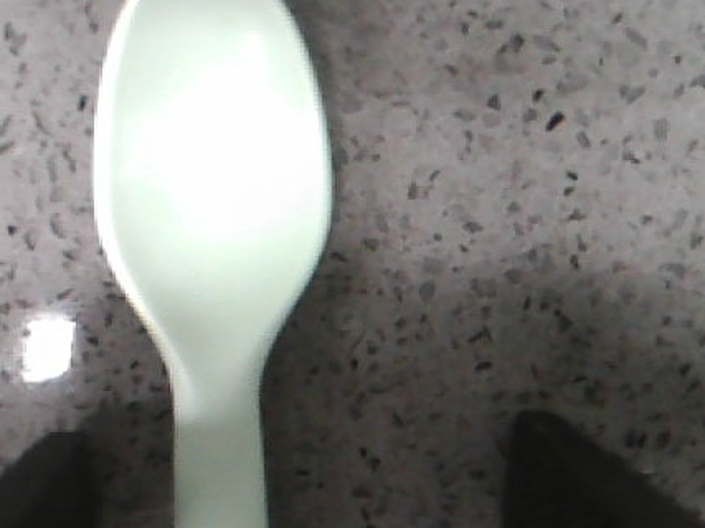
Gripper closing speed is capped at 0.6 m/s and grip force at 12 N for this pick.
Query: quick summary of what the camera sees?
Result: A pale spoon lies on a speckled grey stone-like surface, with blurry dark shapes at the bottom edges that are probably the gripper.
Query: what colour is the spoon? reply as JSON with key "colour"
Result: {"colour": "white"}
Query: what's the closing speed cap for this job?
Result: The closing speed is capped at 0.6 m/s.
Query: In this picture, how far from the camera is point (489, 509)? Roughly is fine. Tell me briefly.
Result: Roughly 13 centimetres.
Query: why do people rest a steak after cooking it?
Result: Resting lets the juices settle so less runs out when it's cut.
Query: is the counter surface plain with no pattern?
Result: No, it's speckled.
